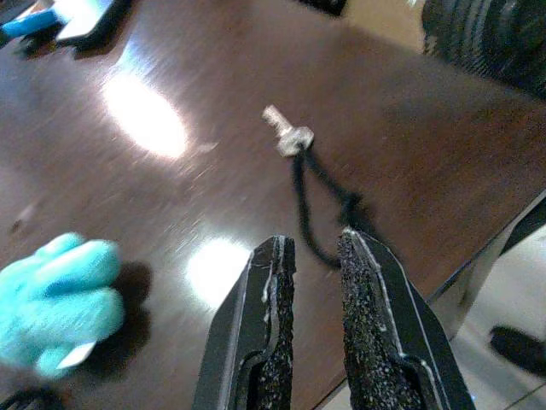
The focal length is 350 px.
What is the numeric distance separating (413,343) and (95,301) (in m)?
0.19

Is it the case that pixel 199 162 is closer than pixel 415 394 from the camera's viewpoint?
No

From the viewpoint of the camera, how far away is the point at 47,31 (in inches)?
20.26

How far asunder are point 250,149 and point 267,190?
4.1cm

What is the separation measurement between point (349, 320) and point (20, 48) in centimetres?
71.1

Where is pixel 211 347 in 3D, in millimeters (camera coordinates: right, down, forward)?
(-13, 29, 68)

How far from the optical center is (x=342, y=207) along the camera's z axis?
0.20 meters

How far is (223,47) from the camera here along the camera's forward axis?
326 mm

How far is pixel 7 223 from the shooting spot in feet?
1.10

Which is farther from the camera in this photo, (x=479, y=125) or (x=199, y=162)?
(x=199, y=162)

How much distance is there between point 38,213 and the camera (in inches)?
12.63

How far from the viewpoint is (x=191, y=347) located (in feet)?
0.64

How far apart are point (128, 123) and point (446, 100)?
0.28 metres

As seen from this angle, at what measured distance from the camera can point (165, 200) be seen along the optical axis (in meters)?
0.26

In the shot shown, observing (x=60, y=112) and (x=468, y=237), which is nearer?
(x=468, y=237)

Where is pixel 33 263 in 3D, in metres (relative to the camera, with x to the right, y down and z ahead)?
(-0.154, 0.038, 0.218)

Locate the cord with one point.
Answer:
(302, 198)

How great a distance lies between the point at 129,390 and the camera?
7.80 inches
